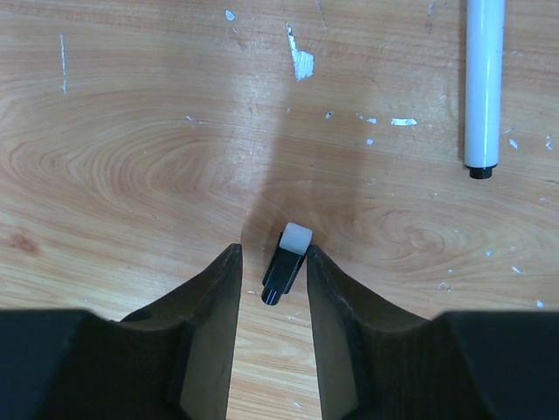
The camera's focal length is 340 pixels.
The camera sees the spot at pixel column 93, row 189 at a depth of sixteen centimetres.
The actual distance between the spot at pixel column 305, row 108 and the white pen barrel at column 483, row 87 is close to six centimetres.
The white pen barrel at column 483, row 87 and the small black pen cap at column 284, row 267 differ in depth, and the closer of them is the white pen barrel.
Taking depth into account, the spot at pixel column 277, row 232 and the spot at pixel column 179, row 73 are seven centimetres apart.
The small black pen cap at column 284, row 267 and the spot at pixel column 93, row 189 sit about ten centimetres from each other.
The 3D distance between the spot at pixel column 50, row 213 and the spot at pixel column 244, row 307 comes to eleven centimetres.
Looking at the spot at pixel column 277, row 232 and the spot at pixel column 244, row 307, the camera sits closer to the spot at pixel column 277, row 232.
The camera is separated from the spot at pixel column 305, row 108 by twelve centimetres.
